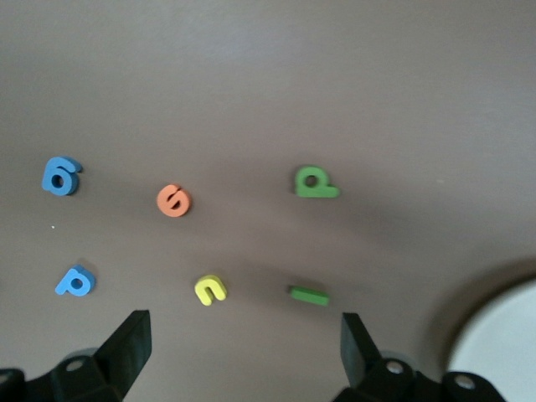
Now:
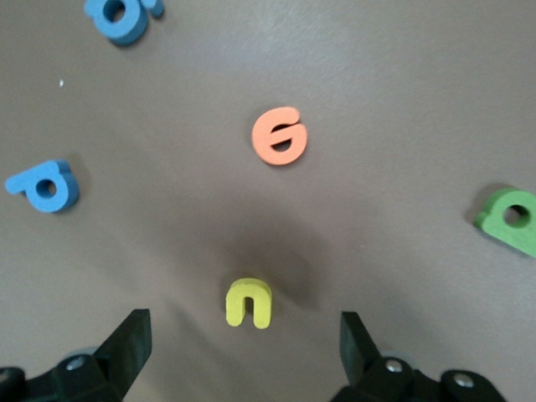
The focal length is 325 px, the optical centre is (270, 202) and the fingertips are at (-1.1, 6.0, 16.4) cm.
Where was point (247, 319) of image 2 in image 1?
[214, 297]
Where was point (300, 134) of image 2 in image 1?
[182, 195]
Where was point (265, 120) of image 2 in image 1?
[161, 197]
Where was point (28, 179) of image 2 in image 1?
[65, 283]
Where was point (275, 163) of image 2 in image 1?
[178, 216]
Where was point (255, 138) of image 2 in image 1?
[161, 208]
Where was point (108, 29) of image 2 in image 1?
[60, 192]
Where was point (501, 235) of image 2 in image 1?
[309, 194]
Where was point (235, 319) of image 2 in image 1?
[207, 301]
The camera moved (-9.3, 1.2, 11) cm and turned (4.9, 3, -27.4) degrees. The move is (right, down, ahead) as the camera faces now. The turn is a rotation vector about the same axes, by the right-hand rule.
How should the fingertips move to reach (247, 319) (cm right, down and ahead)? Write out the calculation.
In image 1: (214, 297)
Lens distortion: small
Without the rotation = (214, 297) rotated by (-4.9, -3, 27.4) degrees = (150, 286)
Disparity in x = 150 - 247 = -97 px
Pixels from centre = 150 - 270 = -120 px
Depth = (focal length · move right - pixels from centre · move ahead) / disparity = (325 · (-9.3) - (-120) · 11) / (-97) = (-3022.5 - (-1320)) / (-97) = -1702.5 / (-97) = 17.6 cm
Right of the camera = (x - centre x) · depth / focal length = (247 - 270) · 17.6 / 325 = -1.2 cm
Down from the camera = (y - centre y) · depth / focal length = (319 - 202) · 17.6 / 325 = 6.3 cm
From the fingertips = (right, down, depth) - fingertips = (-1.2, 6.3, 17.6) - (-1.1, 6.0, 16.4) = (-0.1, 0.3, 1.2) cm
Between the fingers? maybe
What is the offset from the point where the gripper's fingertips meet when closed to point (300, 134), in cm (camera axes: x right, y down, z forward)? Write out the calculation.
In image 1: (182, 195)
Lens distortion: small
Without the rotation = (182, 195) rotated by (-4.9, -3, 27.4) degrees = (171, 178)
Disparity in x = 171 - 300 = -129 px
Pixels from centre = 171 - 270 = -99 px
Depth = (focal length · move right - pixels from centre · move ahead) / disparity = (325 · (-9.3) - (-99) · 11) / (-129) = (-3022.5 - (-1089)) / (-129) = -1933.5 / (-129) = 15.0 cm
Right of the camera = (x - centre x) · depth / focal length = (300 - 270) · 15.0 / 325 = 1.4 cm
Down from the camera = (y - centre y) · depth / focal length = (134 - 202) · 15.0 / 325 = -3.1 cm
From the fingertips = (right, down, depth) - fingertips = (1.4, -3.1, 15.0) - (-1.1, 6.0, 16.4) = (2.5, -9.1, -1.4) cm
Between the fingers? no
